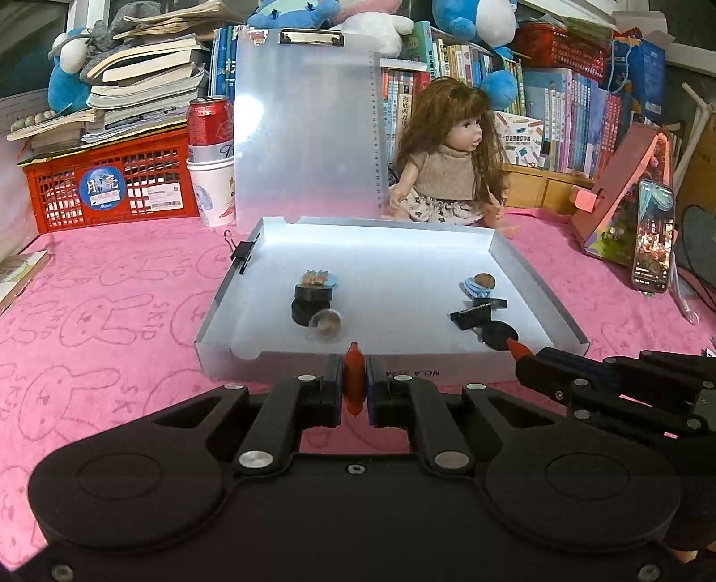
Judging by eye, the point at (111, 160) is 0.411 meters from the camera.
Judging by eye, the point at (574, 164) is 0.600 meters from the camera.
The photo places the point at (478, 337) at a depth of 0.275 meters.
The point at (484, 309) appears at a camera distance of 0.286 meters.
